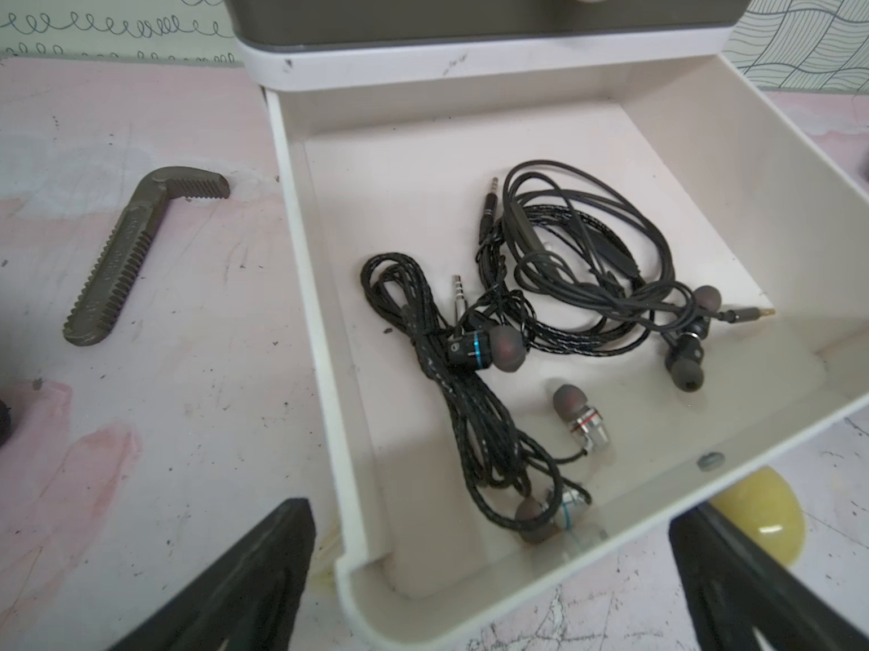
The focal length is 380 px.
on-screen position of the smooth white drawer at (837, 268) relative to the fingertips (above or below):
above
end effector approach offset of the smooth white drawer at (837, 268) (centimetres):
8
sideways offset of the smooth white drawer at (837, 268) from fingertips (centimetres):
right: 14
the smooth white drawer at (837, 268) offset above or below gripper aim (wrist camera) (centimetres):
up: 3
